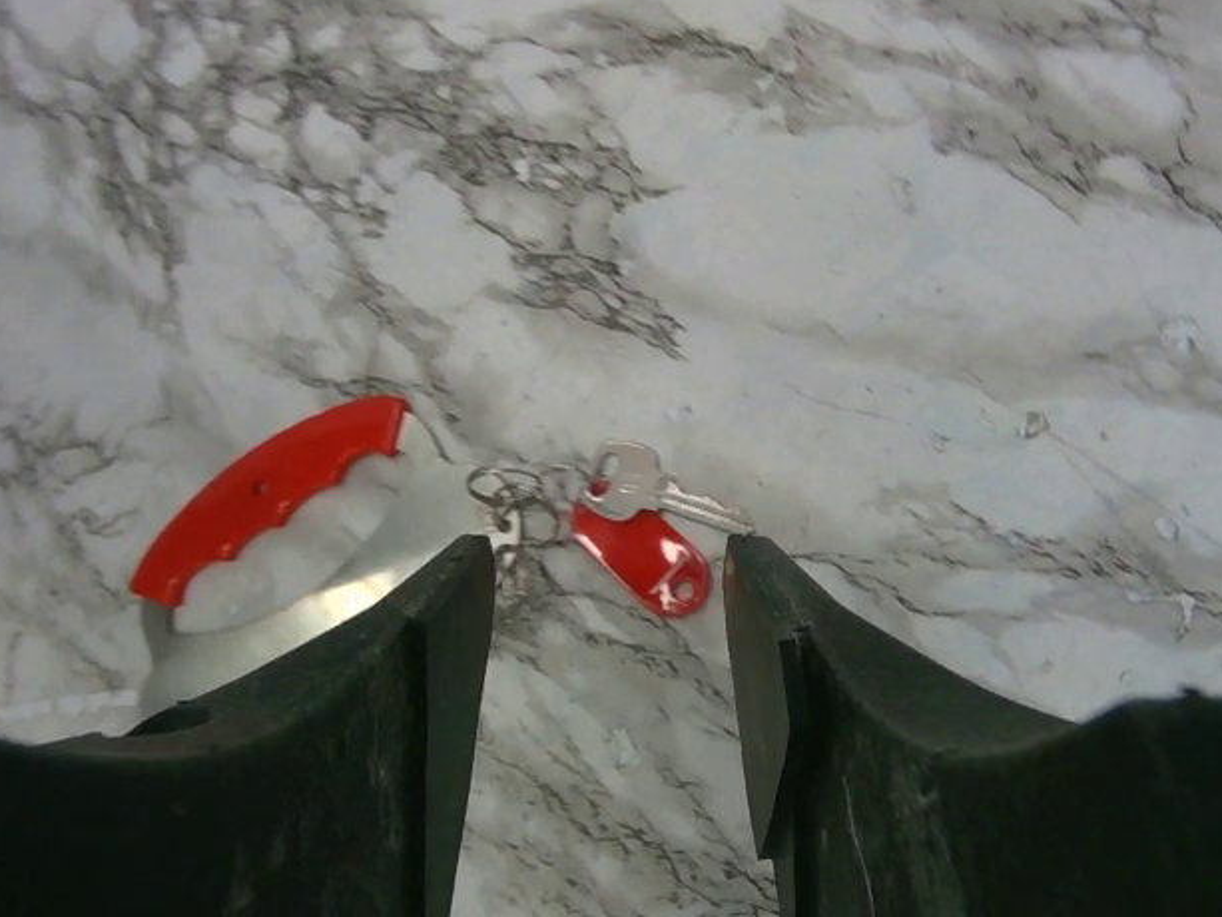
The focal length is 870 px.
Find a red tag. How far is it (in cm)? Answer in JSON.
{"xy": [640, 547], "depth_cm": 25.5}
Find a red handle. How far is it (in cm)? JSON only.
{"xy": [294, 467], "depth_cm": 29.2}
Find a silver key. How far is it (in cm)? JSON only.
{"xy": [634, 483], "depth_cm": 26.0}
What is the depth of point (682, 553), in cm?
25.1
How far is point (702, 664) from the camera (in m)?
0.244
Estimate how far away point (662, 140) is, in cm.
28.6
